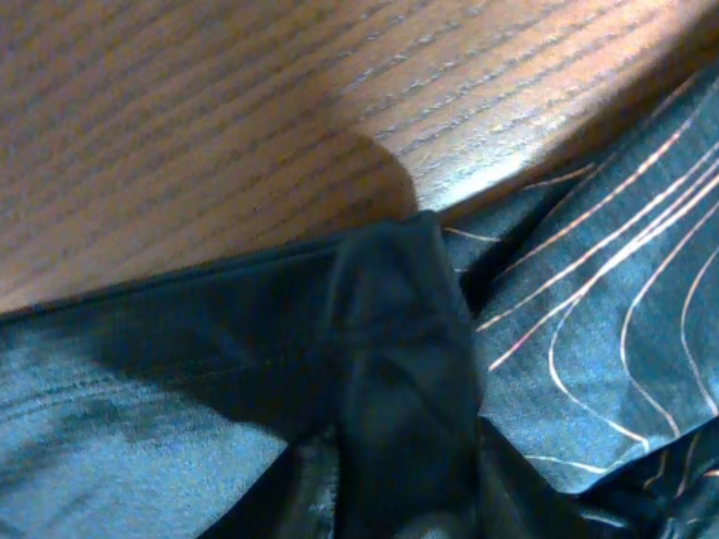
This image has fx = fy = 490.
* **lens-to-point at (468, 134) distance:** 8.9 centimeters
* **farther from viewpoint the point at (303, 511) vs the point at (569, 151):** the point at (569, 151)
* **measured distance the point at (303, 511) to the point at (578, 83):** 8.5 centimeters
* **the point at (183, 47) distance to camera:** 8.2 centimeters
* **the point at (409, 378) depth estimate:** 9.1 centimeters
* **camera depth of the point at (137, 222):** 9.4 centimeters
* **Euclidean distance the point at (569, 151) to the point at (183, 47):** 7.1 centimeters
